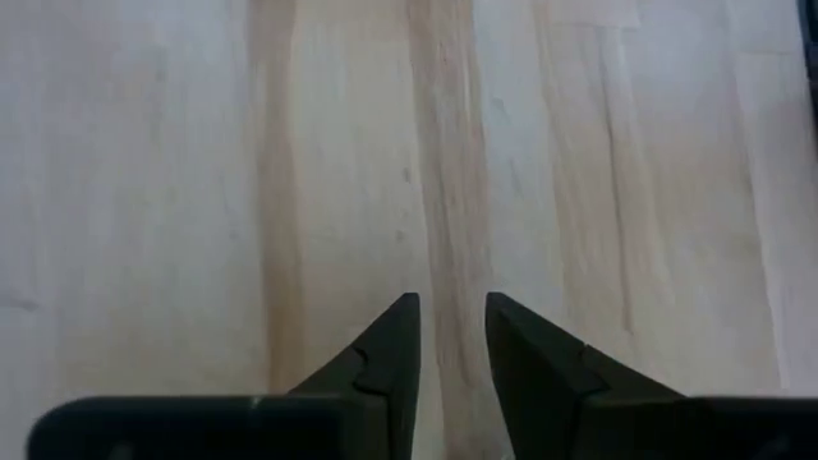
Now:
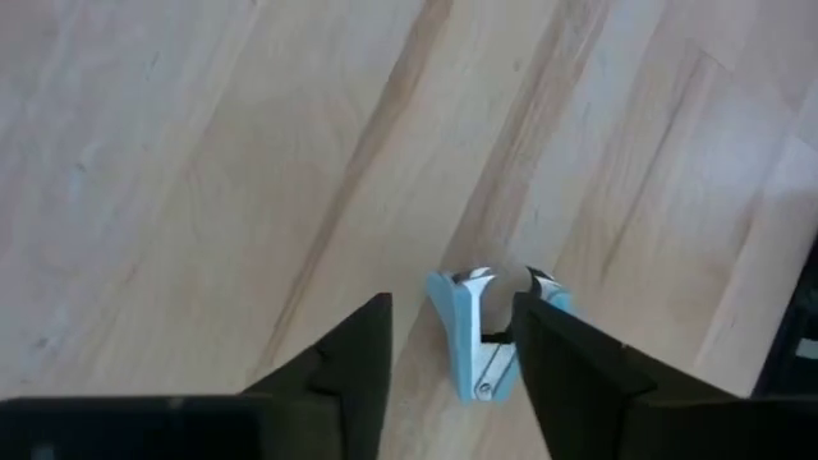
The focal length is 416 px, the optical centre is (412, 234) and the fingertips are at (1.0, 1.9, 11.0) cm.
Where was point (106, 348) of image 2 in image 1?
out of view
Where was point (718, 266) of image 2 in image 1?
[740, 235]
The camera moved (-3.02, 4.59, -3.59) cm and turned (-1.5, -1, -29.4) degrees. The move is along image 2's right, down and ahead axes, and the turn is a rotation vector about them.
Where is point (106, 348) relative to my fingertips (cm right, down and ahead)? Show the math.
Match in image 1: out of view, so can't triangulate
Depth ≈ 12.9 cm
Right of the camera = (x − centre x) × depth ÷ focal length = (106 − 412) × 12.9 ÷ 416 = -9.5 cm
Down from the camera = (y − centre y) × depth ÷ focal length = (348 − 234) × 12.9 ÷ 416 = 3.5 cm
Offset = (right, down, depth) − fingertips = (-9.5, 3.5, 12.9) − (1.0, 1.9, 11.0) = (-10.5, 1.6, 1.9) cm
Would closing now pinch that exact spot? no
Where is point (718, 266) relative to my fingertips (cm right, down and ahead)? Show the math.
Match in image 1: (740, 235)
Lens distortion: small
With the camera's turn undone = (740, 235) rotated by (1.5, 1, 29.4) degrees = (709, 389)
Disparity in y = 389 − 266 = 123 px
Pixels from centre = 389 − 234 = 155 px
Depth = (focal length × move down − pixels from centre × move ahead) ÷ disparity = (416 × 4.59 − 155 × (-3.59)) ÷ 123 = (1909.44 − (-556.45)) ÷ 123 = 2465.89 ÷ 123 = 20.0 cm
Right of the camera ≈ 14.9 cm
Down from the camera ≈ 1.6 cm
Offset = (right, down, depth) − fingertips = (14.9, 1.6, 20.0) − (1.0, 1.9, 11.0) = (13.9, -0.3, 9.0) cm
Would closing now pinch that exact spot? no
